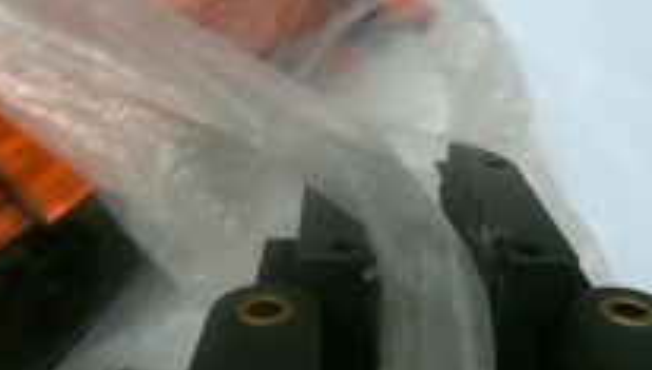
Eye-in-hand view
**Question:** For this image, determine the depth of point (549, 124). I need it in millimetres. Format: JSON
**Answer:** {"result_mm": 203}

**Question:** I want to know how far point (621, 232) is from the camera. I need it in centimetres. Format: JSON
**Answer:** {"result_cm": 18.6}

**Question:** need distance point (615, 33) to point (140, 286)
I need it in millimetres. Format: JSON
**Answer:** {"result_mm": 169}

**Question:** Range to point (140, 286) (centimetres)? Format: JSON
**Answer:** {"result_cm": 15.3}

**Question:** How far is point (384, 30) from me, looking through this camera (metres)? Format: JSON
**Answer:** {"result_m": 0.204}

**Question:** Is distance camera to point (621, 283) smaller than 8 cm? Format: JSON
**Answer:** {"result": false}

